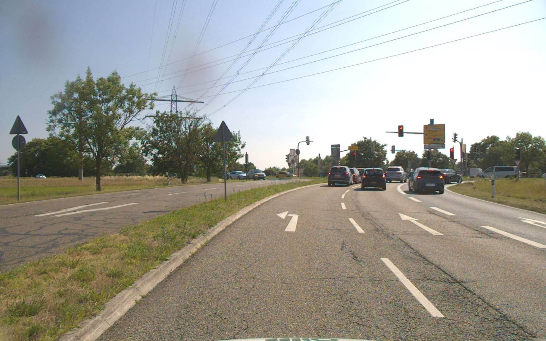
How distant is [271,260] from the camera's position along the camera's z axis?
7.38m

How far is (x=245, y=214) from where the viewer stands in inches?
553

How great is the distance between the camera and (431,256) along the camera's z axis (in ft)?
26.4

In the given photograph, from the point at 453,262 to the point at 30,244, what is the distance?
7.55 m

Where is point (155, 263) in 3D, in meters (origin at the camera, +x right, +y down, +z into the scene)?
(-1.70, 1.28, 6.42)

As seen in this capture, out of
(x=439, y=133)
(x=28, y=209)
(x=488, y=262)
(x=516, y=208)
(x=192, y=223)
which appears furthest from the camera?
(x=439, y=133)

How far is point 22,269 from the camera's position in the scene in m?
6.42

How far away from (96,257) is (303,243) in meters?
3.99

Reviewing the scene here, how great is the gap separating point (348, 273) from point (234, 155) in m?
42.4

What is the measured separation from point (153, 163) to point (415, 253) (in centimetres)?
3739

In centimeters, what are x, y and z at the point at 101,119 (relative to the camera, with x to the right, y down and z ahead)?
(-1015, -264, 2648)

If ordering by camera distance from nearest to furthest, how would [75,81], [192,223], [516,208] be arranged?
[192,223], [516,208], [75,81]

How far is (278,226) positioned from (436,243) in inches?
152

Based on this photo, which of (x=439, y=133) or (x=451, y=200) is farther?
(x=439, y=133)

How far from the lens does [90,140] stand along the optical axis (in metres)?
26.4

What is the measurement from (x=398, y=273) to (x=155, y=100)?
26.6 metres

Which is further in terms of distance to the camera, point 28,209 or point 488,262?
point 28,209

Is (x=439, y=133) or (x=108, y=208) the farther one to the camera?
(x=439, y=133)

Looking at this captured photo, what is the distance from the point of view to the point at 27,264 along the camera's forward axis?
23.1 feet

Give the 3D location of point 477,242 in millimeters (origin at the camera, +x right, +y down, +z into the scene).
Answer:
(4148, 1468, 9500)

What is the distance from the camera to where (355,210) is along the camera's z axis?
1573 cm

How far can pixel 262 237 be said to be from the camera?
9672 millimetres

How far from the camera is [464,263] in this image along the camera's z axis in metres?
7.38
